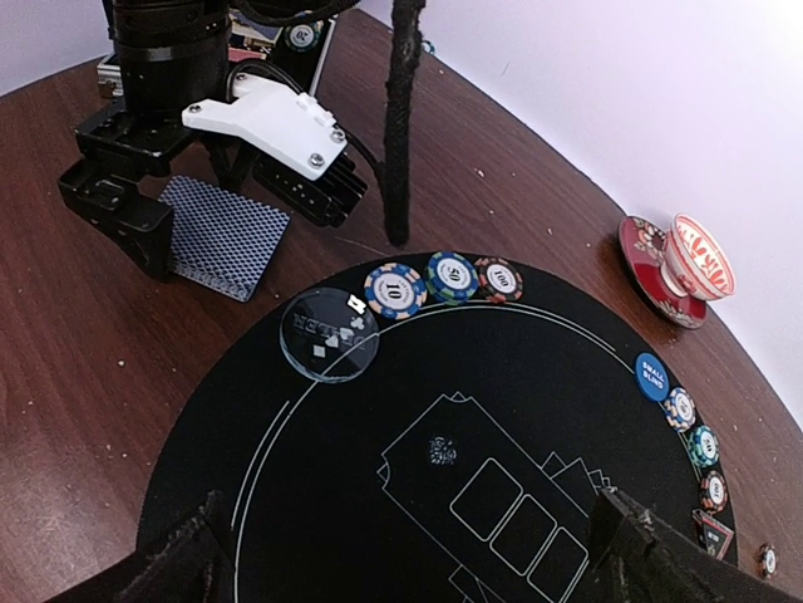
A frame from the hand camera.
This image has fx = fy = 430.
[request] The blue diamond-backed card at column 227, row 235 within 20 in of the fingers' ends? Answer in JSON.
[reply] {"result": true}
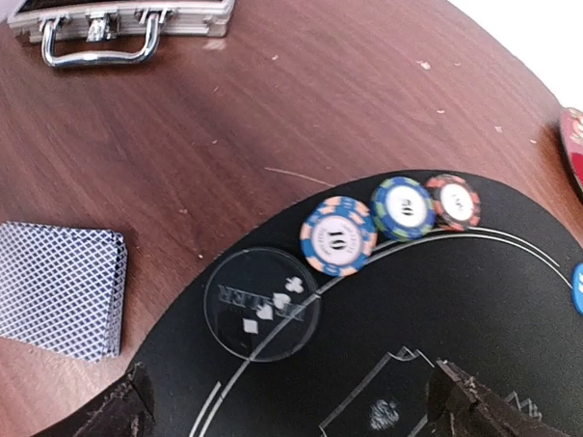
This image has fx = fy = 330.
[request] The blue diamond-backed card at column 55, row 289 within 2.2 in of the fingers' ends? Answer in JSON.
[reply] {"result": false}
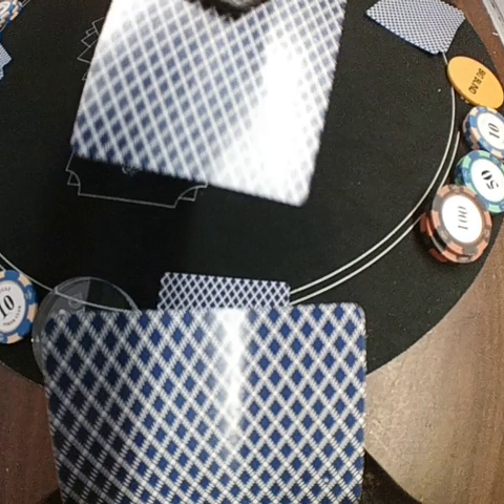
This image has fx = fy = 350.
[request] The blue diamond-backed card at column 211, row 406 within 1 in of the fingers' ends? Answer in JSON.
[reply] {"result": false}
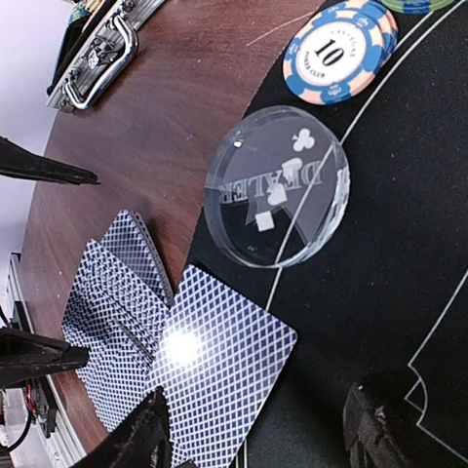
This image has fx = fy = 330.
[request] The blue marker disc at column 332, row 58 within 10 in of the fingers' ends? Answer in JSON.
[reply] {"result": true}
